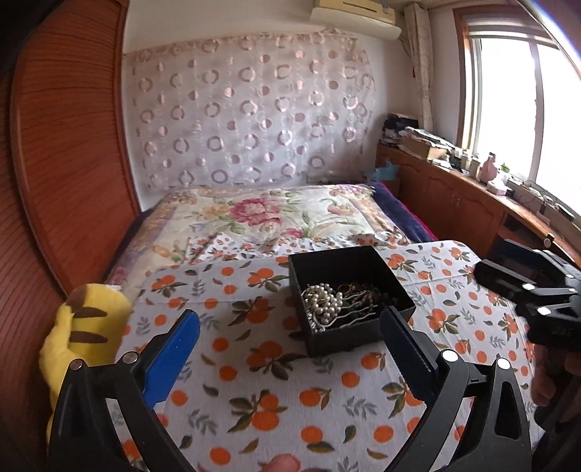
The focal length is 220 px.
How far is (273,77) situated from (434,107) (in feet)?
5.06

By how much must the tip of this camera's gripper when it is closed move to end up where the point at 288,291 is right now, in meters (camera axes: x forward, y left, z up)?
(0.195, 0.002, -0.030)

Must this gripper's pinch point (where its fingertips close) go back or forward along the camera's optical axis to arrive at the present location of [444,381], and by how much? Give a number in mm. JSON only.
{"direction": "back", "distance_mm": 82}

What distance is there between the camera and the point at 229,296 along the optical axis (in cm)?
31.7

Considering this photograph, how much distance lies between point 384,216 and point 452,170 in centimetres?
88.3

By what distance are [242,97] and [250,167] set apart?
26.69 inches

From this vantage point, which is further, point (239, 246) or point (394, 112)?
point (394, 112)

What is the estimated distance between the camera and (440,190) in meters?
1.34

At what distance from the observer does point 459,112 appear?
4.100ft

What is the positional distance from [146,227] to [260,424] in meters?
1.04

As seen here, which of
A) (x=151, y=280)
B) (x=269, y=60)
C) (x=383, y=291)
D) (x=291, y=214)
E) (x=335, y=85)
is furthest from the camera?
(x=335, y=85)

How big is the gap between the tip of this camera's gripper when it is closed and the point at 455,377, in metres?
0.10

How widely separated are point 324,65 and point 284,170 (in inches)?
44.38

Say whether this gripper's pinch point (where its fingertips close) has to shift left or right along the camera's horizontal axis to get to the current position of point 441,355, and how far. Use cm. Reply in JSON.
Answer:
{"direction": "right", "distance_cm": 5.5}

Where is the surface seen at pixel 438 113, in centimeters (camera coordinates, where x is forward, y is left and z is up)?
(149.2, -141.0, 126.7)

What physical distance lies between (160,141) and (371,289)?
216.5cm

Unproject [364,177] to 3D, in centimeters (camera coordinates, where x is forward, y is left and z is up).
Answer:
(207.2, -73.9, 69.5)

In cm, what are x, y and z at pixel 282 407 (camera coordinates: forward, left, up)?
(18.6, 0.7, -16.4)

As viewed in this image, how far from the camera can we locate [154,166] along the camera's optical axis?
5.799 feet

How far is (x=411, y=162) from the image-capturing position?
160.4 centimetres

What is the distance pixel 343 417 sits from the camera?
0.17 metres

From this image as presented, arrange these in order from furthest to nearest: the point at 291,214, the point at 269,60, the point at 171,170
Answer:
the point at 171,170 → the point at 269,60 → the point at 291,214

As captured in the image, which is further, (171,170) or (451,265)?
(171,170)

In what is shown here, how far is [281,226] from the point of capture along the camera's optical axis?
1021 mm

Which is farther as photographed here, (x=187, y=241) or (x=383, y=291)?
(x=187, y=241)

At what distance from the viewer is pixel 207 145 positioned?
1.79 meters

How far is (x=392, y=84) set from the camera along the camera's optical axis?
1660 millimetres
